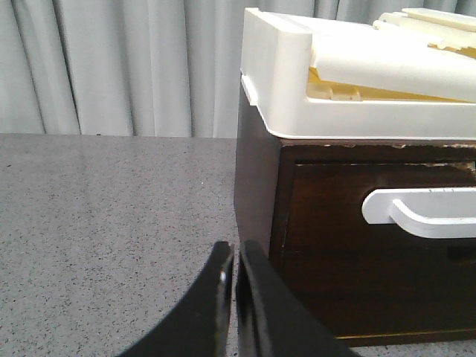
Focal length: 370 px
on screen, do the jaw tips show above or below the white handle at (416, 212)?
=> The jaw tips appear below the white handle at (416, 212) in the shot.
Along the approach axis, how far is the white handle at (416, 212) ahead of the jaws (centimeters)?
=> Around 14.4 cm to go.
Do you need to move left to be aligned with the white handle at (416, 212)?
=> Nope
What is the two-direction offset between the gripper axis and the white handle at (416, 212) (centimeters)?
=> Move the gripper 13.4 cm to the right and 5.7 cm down.
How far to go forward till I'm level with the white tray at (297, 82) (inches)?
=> About 5.9 in along the axis.
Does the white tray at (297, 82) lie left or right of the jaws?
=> I'm going with right.
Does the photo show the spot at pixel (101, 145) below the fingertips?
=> Nope.
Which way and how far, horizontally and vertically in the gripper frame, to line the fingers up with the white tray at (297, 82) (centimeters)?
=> In the gripper frame, pointing the fingers straight at the white tray at (297, 82) calls for a shift of 4.2 cm to the right and 3.7 cm up.
